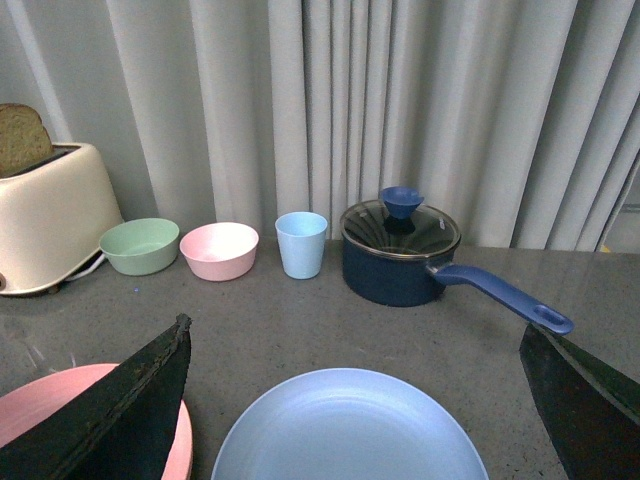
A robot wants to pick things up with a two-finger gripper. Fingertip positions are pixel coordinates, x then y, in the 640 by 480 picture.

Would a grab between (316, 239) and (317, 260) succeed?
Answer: Yes

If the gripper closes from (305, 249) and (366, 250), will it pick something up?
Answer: No

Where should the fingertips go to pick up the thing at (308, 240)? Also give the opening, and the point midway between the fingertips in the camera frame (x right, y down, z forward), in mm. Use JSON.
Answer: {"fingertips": [[271, 249], [329, 252]], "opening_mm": 84, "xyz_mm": [-29, 9, 575]}

